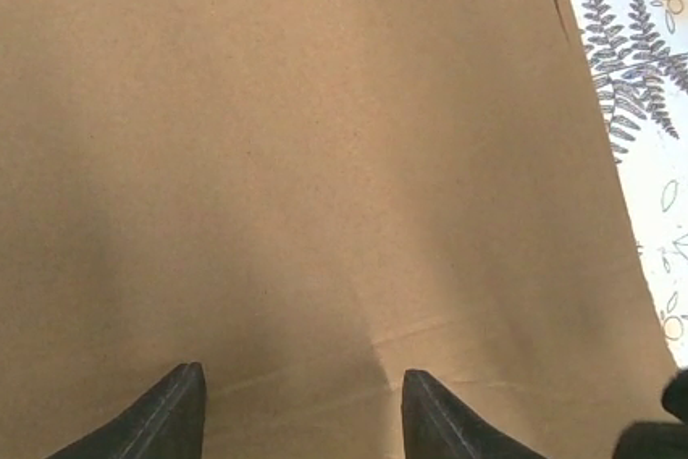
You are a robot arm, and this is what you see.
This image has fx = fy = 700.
Figure out whether the paper box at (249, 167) lies left or right of the hand.
a. left
b. right
a
How far is the paper box in front of your fingers, counting only the gripper's forward direction?
a. 10.0 cm
b. 4.7 cm
b
